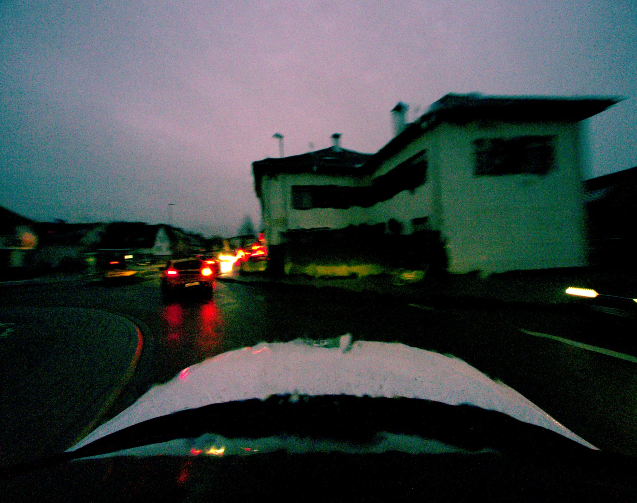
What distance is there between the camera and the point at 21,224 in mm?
28987

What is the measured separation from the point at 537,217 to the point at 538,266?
232 centimetres

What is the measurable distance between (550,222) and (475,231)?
12.2 ft

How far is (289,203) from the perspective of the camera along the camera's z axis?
17.4 m

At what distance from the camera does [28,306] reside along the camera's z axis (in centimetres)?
776

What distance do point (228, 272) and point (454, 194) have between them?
18.6 m

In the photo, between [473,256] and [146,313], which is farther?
[473,256]

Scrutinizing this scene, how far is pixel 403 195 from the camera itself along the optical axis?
14.0m

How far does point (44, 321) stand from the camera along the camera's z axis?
5776 millimetres

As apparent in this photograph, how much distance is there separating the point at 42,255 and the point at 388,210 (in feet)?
173

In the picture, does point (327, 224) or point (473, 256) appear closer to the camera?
point (473, 256)

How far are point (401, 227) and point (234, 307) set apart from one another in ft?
35.6

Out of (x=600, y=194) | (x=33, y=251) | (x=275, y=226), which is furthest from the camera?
(x=33, y=251)

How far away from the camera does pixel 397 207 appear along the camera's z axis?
14644 millimetres

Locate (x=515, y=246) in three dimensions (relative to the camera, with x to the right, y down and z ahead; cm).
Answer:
(910, -18, 1125)

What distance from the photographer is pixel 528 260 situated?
1127 centimetres

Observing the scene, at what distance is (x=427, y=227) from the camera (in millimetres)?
12231

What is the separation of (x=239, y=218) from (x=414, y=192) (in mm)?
27808

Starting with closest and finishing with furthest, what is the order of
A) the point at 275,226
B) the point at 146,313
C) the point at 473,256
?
the point at 146,313 < the point at 473,256 < the point at 275,226

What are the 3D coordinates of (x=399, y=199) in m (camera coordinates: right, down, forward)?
(4.65, -3.03, 14.42)

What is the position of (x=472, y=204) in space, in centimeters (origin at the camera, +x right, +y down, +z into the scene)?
(702, -212, 1118)

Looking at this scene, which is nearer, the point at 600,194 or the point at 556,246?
the point at 556,246

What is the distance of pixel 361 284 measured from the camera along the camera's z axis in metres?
9.53
